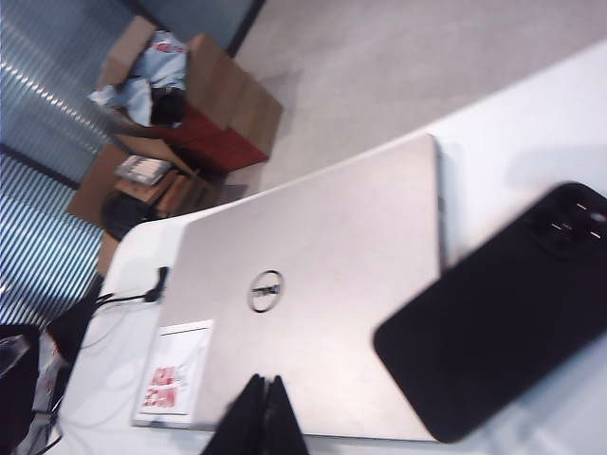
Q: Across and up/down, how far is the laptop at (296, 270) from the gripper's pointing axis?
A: 0.7 cm left and 14.7 cm down
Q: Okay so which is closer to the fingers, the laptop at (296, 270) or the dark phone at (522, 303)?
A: the dark phone
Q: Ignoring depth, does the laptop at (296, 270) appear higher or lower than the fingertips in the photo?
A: higher
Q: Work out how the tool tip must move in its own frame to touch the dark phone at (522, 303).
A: 12.7 cm right, 8.4 cm down and 12.7 cm forward
